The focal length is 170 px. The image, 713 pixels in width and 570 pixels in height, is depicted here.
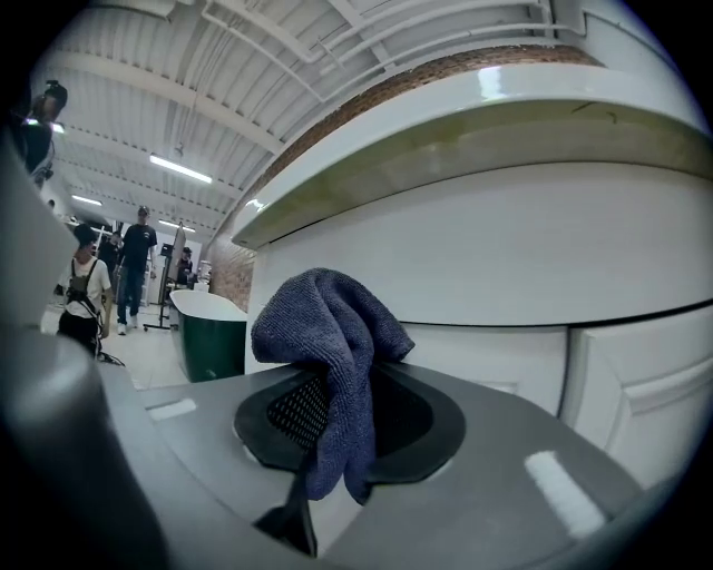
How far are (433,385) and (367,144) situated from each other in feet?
0.41

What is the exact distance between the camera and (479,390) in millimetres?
57

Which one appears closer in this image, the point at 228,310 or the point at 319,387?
the point at 319,387

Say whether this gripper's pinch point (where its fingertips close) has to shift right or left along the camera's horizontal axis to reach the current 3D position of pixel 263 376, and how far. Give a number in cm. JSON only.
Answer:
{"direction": "left", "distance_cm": 3.8}

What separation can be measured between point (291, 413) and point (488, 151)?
0.526 ft

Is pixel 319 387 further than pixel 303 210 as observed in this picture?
No

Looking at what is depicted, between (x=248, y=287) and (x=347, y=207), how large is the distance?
5.487 ft

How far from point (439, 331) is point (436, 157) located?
0.09 metres

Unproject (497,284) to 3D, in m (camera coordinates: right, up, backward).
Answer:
(0.067, -0.001, -0.066)

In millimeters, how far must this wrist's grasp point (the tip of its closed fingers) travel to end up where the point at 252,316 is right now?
185

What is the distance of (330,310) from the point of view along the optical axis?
99 millimetres

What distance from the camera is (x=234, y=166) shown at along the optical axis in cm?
205.2

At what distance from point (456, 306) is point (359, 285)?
5.8 cm

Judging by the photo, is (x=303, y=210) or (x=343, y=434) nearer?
(x=343, y=434)

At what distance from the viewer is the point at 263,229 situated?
18.7 cm

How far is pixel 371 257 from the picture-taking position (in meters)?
0.11

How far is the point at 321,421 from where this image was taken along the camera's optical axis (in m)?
0.08

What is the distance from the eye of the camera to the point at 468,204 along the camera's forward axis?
0.08 meters

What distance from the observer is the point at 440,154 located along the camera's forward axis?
72 millimetres

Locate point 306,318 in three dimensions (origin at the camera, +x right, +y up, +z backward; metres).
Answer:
(-0.028, -0.021, -0.090)

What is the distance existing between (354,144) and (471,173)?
70 mm

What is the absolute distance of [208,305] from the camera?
52.10 inches

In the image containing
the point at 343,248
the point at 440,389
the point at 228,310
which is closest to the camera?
the point at 440,389

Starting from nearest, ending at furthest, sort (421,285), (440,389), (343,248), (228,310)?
(440,389) → (421,285) → (343,248) → (228,310)

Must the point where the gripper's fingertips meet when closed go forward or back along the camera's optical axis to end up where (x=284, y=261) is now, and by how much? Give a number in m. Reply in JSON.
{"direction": "forward", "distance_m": 0.082}

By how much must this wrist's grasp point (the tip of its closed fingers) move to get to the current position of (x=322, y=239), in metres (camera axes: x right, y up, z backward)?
(-0.025, 0.091, -0.044)

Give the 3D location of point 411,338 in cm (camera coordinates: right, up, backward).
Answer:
(3.2, -3.3, -9.2)
